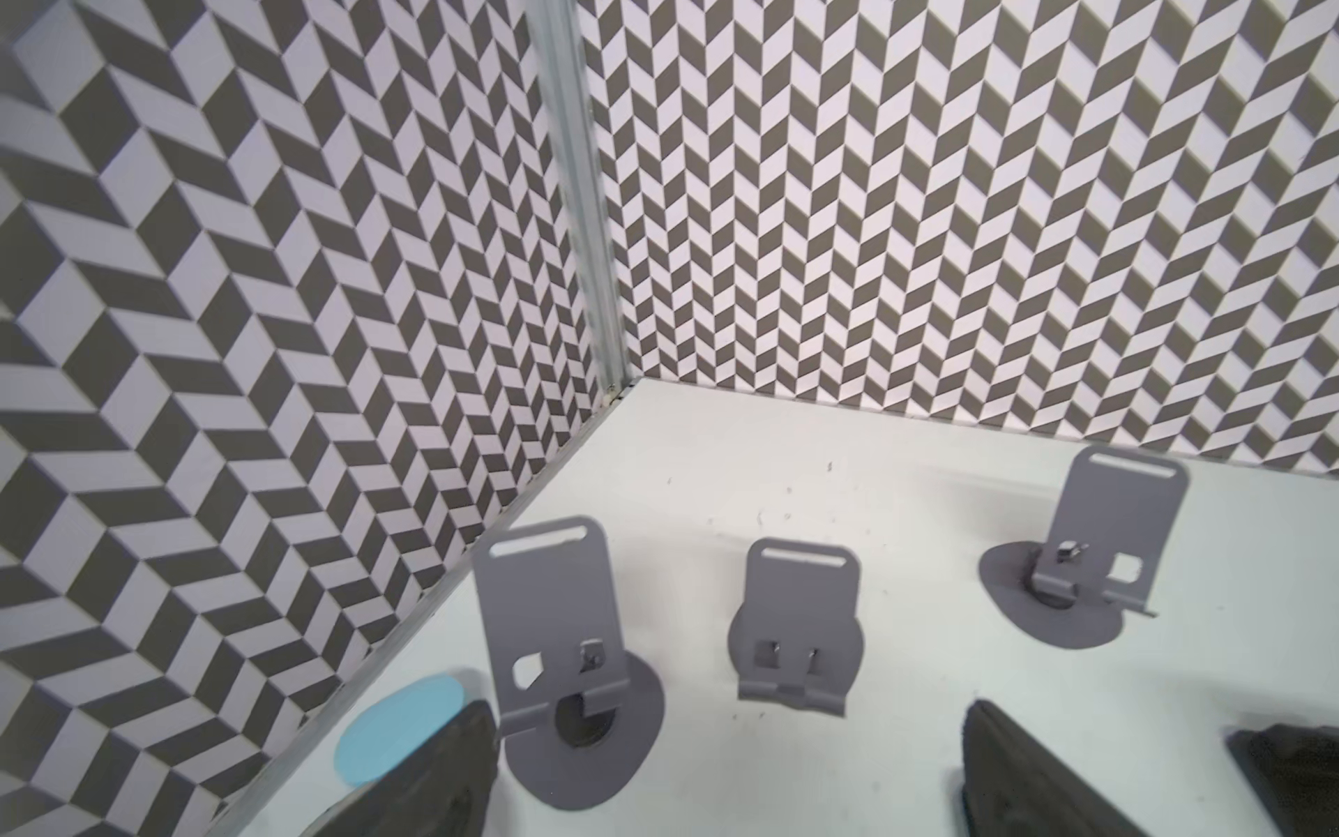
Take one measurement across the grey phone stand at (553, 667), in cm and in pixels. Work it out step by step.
Physical size: about 6.1 cm
Edges: (494, 680), (628, 652)
Apparent size = sqrt((628 - 494)^2 + (680 - 652)^2) = 137 px
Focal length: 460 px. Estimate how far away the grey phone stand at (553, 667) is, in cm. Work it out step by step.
Depth = focal length * physical size / apparent size = 460 * 6.1 / 137 = 20.5 cm
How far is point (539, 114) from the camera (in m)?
0.440
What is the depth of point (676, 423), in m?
0.490
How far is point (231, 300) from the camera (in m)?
0.249
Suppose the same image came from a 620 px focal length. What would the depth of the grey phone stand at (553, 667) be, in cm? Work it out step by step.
Depth = focal length * physical size / apparent size = 620 * 6.1 / 137 = 27.6 cm
